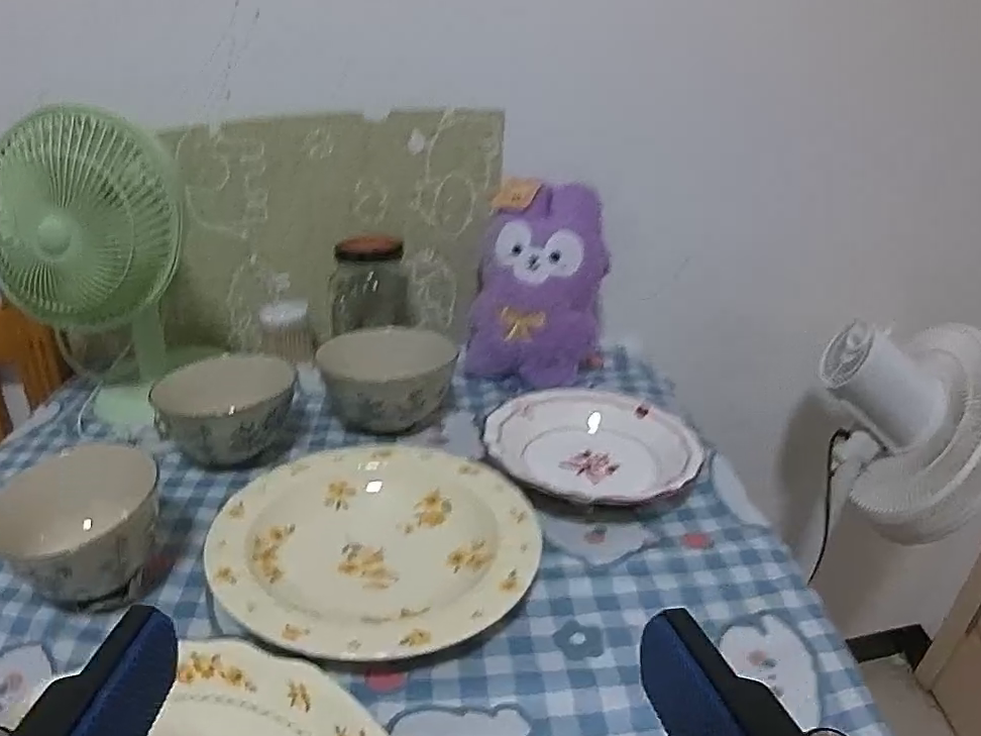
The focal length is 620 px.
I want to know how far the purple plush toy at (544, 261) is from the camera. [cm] 59.3 cm from the camera.
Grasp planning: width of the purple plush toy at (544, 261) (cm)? 12.3 cm
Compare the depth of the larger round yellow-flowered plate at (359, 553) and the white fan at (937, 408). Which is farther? The white fan lies farther out.
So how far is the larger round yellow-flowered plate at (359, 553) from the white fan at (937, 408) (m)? About 0.672 m apart.
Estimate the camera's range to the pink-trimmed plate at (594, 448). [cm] About 51.3 cm.
